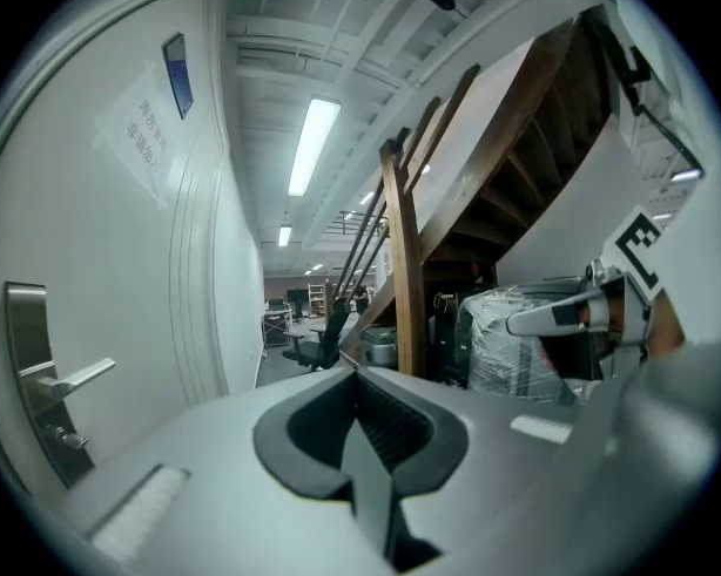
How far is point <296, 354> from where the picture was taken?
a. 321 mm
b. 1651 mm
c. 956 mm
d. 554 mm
b

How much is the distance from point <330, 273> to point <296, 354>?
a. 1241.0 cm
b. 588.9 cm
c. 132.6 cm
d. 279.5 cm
d

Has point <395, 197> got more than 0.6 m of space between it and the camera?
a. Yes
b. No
a

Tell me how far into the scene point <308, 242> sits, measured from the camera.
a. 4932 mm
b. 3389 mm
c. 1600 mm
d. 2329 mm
b

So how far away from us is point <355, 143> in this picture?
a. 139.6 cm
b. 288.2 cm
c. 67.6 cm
a

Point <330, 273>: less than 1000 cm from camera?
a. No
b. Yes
b

